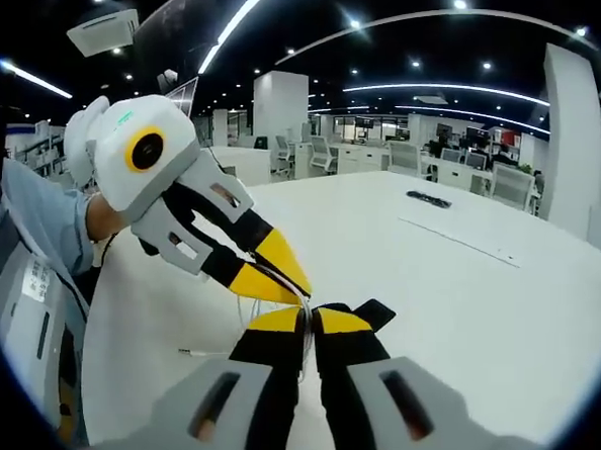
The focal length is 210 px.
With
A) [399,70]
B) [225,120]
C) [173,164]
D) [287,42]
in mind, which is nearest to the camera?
[173,164]

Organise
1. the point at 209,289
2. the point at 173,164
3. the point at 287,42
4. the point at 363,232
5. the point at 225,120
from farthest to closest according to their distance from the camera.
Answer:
the point at 225,120 > the point at 287,42 > the point at 363,232 > the point at 209,289 > the point at 173,164

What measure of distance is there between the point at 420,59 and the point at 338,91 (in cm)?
279.2

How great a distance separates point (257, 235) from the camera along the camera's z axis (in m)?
0.14

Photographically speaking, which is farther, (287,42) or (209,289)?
(287,42)

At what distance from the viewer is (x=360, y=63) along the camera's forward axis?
349.9cm

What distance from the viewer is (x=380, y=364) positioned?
2.27 inches

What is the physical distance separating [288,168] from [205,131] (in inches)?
112.55

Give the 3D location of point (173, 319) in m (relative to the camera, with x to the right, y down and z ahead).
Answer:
(-0.133, 0.099, 0.180)

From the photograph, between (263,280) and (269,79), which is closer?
(263,280)

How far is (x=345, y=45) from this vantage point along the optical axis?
2845 mm

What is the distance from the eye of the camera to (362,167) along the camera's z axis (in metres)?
2.73

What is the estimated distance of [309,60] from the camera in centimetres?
363.9

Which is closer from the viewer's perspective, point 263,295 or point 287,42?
point 263,295

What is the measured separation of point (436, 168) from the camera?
2.02 meters

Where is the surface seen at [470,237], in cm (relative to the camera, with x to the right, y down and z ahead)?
(35.9, 2.9, 34.7)

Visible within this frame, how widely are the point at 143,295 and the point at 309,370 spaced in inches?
8.33

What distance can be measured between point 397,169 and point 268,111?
3.18 meters

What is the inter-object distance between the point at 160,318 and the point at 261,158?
213.0 centimetres

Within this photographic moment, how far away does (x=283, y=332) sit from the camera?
0.09m

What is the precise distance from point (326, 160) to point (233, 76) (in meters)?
3.55

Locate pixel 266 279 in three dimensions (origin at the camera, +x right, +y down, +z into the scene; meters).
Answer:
(-0.021, 0.034, 0.128)

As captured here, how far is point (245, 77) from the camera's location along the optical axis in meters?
4.36
